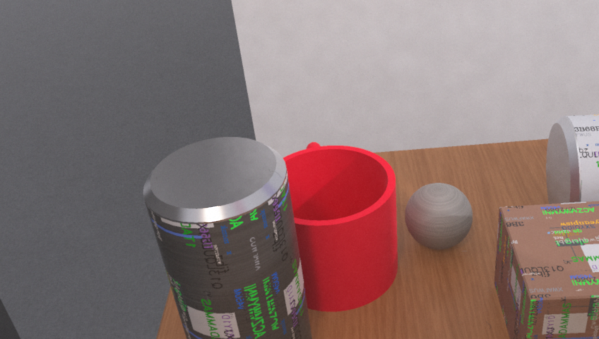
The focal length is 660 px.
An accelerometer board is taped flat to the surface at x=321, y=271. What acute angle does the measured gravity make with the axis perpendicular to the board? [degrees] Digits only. 89
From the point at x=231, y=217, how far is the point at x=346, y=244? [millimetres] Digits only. 100
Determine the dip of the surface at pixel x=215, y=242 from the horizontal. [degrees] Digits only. 90
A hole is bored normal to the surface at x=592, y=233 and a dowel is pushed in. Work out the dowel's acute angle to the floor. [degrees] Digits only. 90
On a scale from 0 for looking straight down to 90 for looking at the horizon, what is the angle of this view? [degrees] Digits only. 57
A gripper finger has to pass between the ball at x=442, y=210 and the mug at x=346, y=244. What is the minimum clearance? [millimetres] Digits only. 9
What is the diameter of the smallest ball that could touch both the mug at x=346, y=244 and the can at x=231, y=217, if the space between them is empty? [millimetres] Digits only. 7
